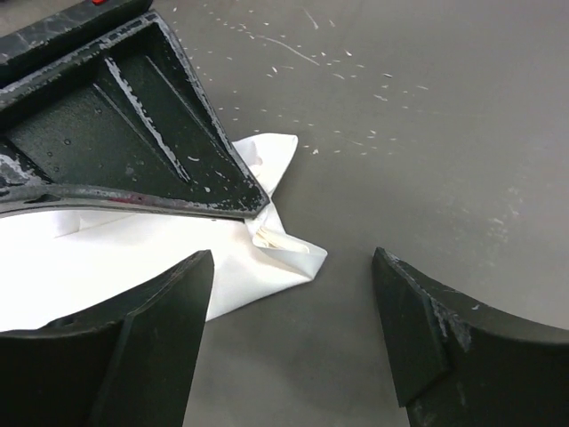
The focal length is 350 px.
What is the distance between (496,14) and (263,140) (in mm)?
126

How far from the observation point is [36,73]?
0.087 metres

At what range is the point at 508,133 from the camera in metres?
0.149

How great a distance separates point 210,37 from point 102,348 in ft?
0.663

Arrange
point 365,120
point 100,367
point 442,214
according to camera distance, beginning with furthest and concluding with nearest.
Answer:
1. point 365,120
2. point 442,214
3. point 100,367

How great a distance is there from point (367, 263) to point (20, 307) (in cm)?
20.3

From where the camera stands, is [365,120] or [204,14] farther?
[204,14]

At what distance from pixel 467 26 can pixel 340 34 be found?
6.2cm

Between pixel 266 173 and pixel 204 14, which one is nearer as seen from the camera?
pixel 266 173

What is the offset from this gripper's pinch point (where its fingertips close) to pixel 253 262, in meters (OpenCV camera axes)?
(-0.018, 0.004, 0.015)

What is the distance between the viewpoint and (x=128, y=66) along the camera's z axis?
4.27 inches

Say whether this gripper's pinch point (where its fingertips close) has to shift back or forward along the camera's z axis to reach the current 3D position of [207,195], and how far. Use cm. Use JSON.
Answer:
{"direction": "back", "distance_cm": 2.2}

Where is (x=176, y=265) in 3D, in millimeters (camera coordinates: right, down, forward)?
(-40, 18, 123)

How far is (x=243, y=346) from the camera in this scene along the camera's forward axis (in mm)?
161

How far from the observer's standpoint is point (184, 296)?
111 millimetres

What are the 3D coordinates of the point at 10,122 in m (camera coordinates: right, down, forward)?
(-0.071, -0.023, 0.088)

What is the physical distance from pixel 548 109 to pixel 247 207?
0.440 feet

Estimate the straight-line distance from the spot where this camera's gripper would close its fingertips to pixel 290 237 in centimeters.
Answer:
1.0

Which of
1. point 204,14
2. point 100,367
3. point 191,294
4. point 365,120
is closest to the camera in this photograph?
point 100,367

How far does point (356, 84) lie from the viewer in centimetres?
17.7

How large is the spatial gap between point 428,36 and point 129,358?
0.608ft

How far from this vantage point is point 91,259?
7.69 inches

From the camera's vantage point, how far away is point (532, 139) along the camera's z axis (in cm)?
14.6

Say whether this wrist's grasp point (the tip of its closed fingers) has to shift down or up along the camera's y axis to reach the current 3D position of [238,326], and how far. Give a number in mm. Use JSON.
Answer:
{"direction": "down", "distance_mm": 34}

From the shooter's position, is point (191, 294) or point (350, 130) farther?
point (350, 130)

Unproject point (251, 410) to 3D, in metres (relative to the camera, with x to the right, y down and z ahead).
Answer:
(-0.017, 0.087, 0.153)

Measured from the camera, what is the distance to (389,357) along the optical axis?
122mm
